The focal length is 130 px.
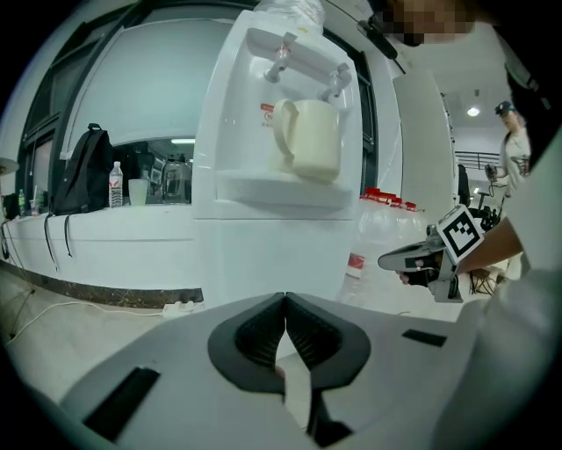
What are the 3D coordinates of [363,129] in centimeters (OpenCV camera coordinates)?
(85.0, -100.5, 108.4)

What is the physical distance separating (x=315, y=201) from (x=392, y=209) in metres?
0.447

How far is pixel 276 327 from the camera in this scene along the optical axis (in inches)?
3.56

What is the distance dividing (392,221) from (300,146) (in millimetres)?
494

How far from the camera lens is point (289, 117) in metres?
0.127

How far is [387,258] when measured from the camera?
0.682 feet

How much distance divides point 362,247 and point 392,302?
345mm

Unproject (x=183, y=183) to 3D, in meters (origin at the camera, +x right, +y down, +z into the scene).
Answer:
(-0.414, -0.177, 0.469)

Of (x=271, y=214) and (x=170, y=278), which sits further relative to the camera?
(x=170, y=278)

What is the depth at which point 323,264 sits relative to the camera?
0.241 meters

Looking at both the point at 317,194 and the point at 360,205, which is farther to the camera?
the point at 360,205

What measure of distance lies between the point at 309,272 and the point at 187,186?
0.583 meters

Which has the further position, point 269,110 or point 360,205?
point 360,205

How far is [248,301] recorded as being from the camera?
0.088 metres

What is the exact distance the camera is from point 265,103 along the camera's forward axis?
16.8 centimetres

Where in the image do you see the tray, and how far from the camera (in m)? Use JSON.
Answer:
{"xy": [281, 188], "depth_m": 0.153}

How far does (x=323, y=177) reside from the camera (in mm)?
149

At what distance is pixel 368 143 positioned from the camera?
1024 millimetres
